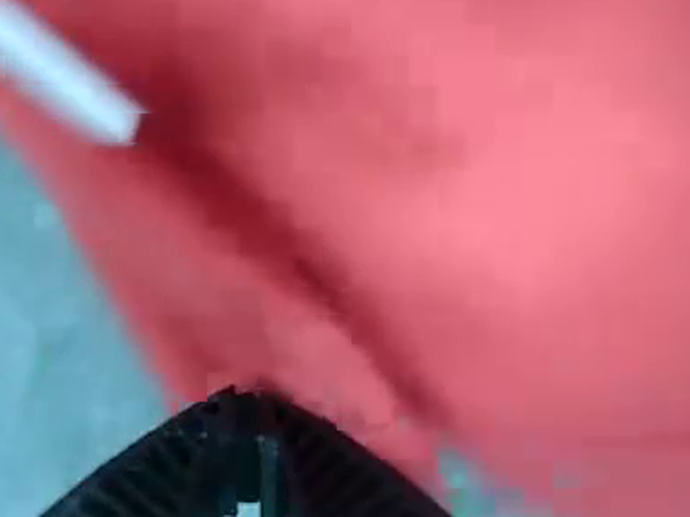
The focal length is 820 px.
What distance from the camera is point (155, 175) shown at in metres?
0.114

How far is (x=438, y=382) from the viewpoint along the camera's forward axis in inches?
5.10

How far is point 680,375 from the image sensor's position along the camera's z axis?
12.3 centimetres

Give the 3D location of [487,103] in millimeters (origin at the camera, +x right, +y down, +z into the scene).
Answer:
(18, -20, 107)

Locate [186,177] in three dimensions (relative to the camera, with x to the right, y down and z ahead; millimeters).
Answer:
(-22, -11, 115)

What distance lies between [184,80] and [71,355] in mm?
53

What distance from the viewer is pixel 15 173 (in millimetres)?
116

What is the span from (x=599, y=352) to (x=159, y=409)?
7.3cm

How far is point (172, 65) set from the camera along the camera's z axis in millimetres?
110

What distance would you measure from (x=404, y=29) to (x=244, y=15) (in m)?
0.020

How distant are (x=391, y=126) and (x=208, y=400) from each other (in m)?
0.051

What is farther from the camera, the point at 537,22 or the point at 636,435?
the point at 636,435

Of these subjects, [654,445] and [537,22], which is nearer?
[537,22]

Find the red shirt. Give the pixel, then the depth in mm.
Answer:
(503, 154), 110 mm

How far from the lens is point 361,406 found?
133mm

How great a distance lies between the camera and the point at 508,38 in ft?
0.334

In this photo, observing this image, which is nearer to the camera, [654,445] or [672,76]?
[672,76]

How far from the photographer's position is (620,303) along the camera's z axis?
0.389 feet
